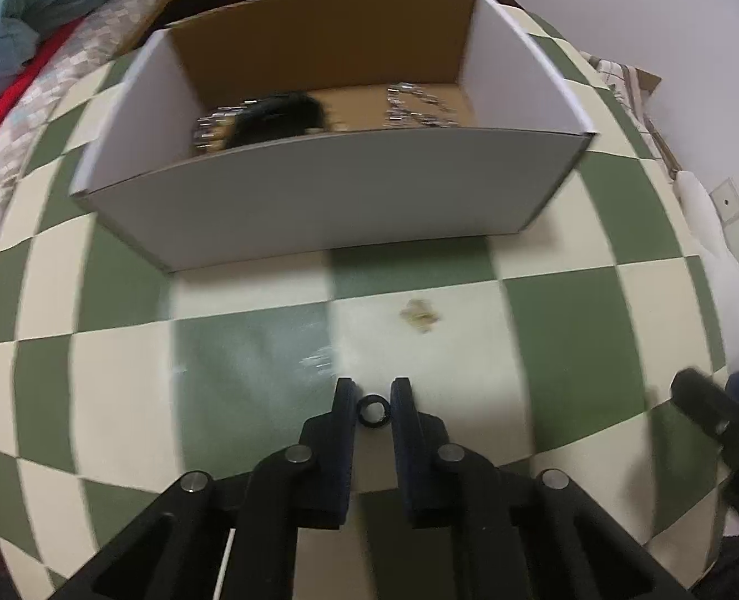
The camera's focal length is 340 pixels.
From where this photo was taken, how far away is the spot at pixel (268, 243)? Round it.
The spot at pixel (268, 243) sits about 14 centimeters away.

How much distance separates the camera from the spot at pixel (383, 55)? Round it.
Its depth is about 16 centimeters.

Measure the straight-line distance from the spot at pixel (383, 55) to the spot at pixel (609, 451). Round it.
approx 25 centimeters

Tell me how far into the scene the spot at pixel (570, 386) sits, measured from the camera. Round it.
Close to 13 centimeters.

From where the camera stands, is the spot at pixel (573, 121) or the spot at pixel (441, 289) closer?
It looks like the spot at pixel (573, 121) is nearer.

